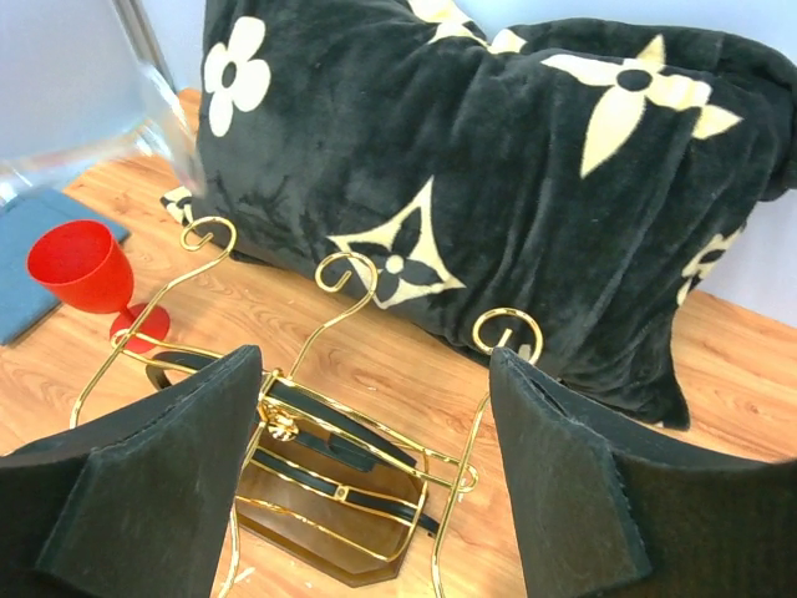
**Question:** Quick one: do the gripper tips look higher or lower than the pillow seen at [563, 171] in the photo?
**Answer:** Lower

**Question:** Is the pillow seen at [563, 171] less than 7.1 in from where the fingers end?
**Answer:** No

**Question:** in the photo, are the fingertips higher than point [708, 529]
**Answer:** Yes

